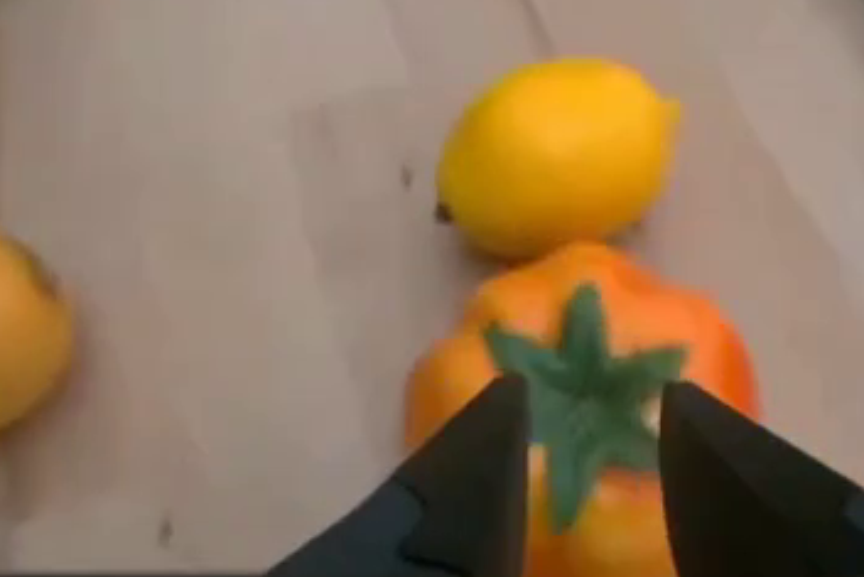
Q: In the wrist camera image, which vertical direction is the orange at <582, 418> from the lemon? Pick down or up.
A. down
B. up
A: A
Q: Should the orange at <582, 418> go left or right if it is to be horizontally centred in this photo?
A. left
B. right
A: A
